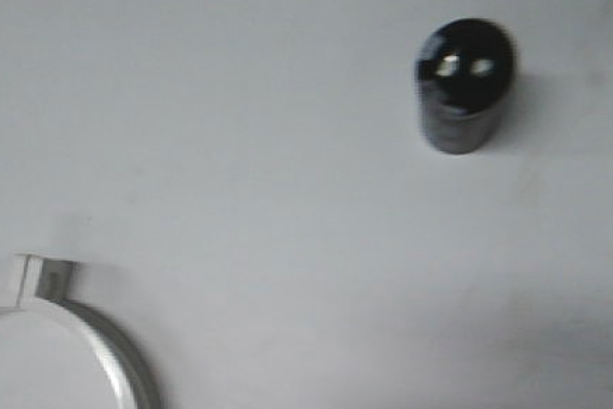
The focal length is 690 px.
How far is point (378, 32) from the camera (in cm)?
27.2
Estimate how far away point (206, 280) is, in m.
0.275
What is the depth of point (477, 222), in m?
0.258
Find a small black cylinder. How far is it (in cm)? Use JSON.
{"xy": [466, 66], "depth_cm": 21.4}
